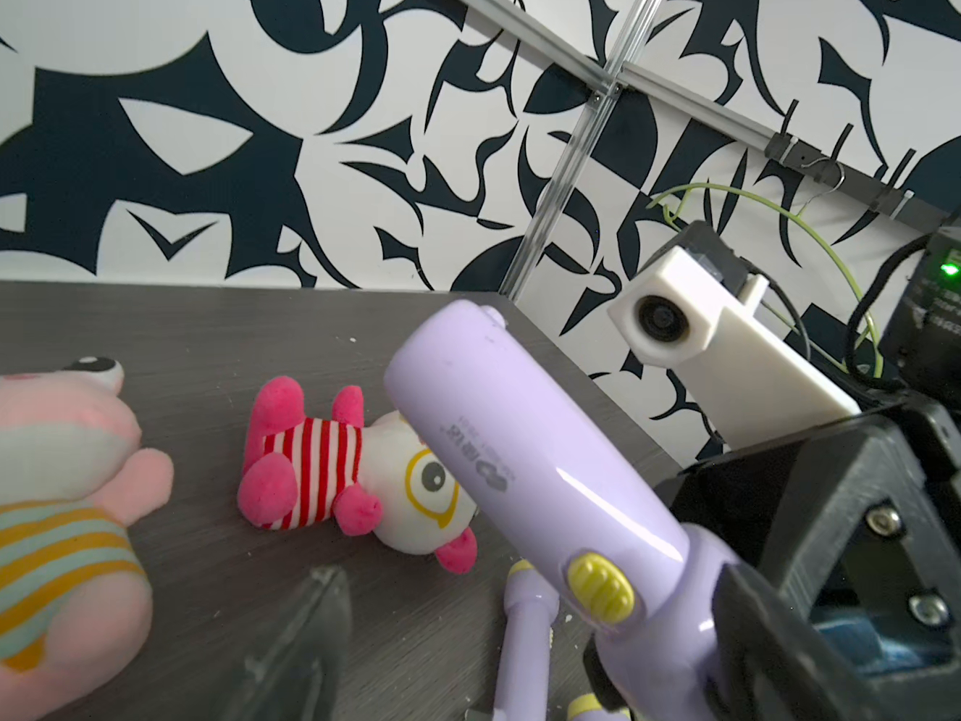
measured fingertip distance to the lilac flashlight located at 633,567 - 0.033 metres
